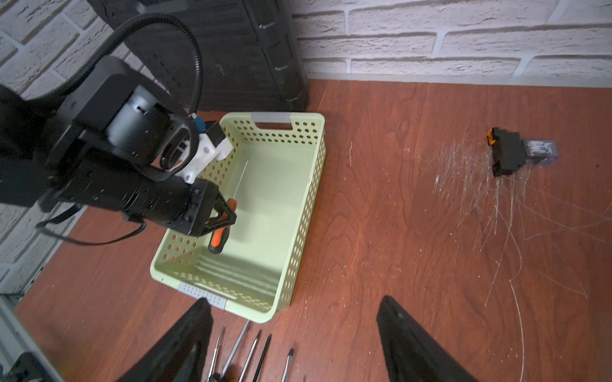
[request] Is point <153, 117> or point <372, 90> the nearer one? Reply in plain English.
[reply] Of point <153, 117> and point <372, 90>, nearest the camera position is point <153, 117>.
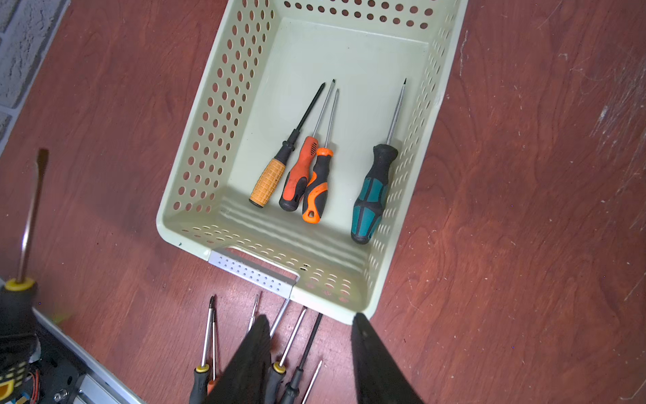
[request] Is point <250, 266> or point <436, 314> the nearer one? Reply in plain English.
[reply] Of point <250, 266> and point <436, 314>, nearest the camera position is point <250, 266>.
